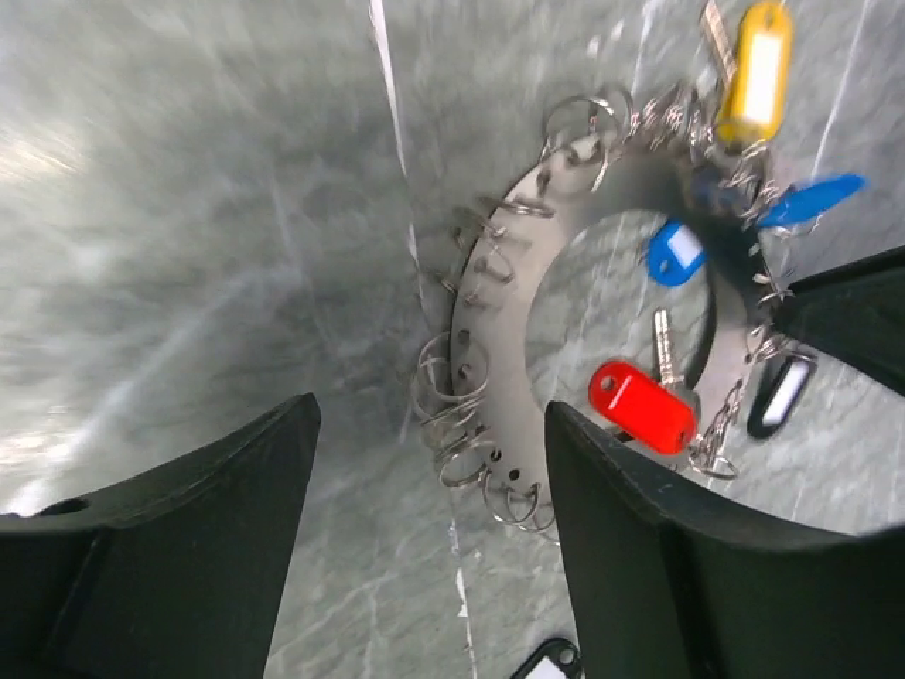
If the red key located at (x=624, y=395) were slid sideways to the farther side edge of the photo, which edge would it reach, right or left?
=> left
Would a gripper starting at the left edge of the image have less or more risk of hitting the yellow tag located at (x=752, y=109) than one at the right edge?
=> less
